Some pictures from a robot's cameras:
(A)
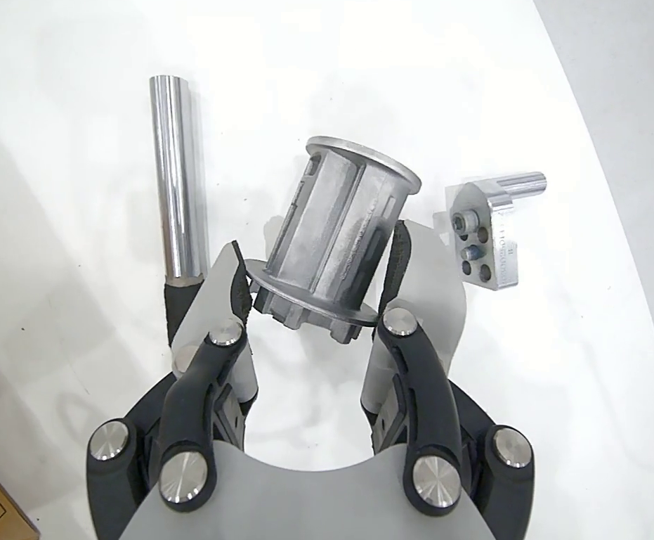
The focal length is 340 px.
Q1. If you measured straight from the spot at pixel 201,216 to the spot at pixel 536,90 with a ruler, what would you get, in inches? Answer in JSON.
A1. {"value_in": 6.2}

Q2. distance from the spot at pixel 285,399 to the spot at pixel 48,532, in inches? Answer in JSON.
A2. {"value_in": 7.7}

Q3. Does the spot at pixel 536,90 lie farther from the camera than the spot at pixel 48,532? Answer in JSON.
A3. {"value": false}

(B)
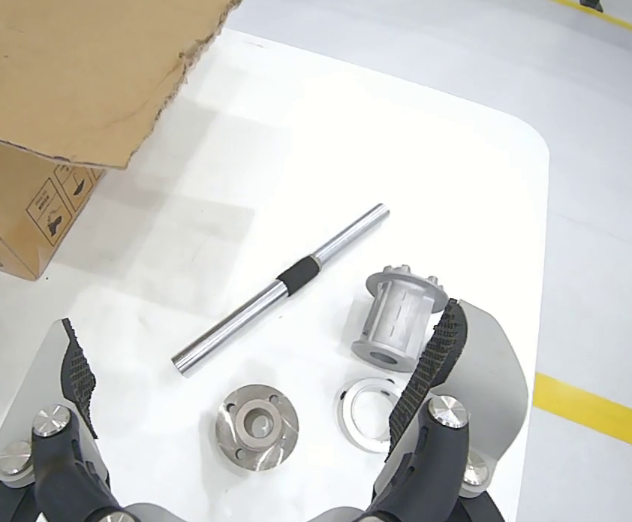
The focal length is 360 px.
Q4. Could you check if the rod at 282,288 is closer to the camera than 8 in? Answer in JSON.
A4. {"value": false}

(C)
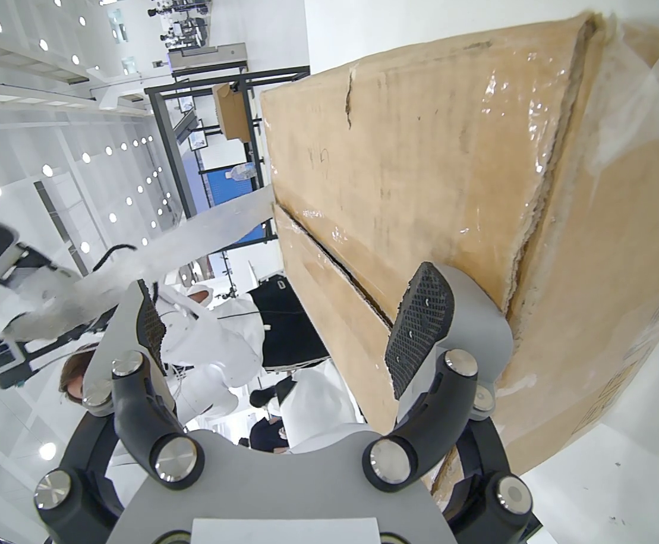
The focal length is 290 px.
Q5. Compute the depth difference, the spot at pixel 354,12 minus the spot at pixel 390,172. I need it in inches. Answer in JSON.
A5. {"value_in": 8.4}

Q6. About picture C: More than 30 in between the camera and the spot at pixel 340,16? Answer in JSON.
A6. {"value": false}

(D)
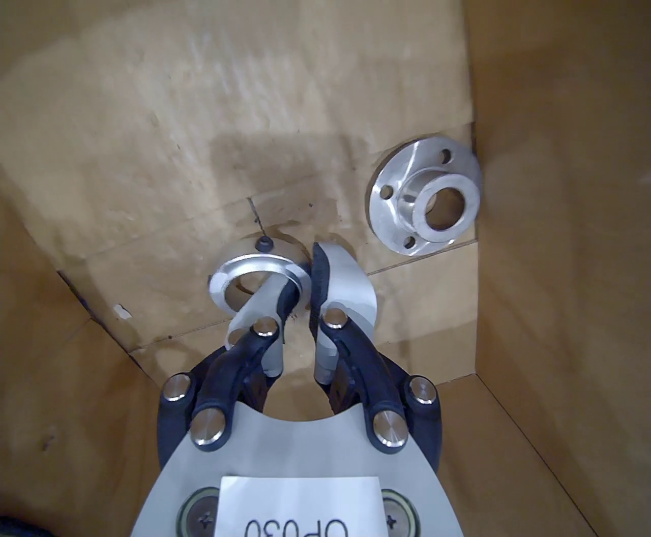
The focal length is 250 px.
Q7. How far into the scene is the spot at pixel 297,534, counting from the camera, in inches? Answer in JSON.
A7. {"value_in": 3.9}

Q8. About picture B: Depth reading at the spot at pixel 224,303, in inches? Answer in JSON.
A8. {"value_in": 10.9}

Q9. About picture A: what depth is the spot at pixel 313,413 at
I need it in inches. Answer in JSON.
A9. {"value_in": 7.0}

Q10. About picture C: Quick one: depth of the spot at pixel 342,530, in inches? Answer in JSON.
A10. {"value_in": 2.0}

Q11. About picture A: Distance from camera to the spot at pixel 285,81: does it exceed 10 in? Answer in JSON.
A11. {"value": false}

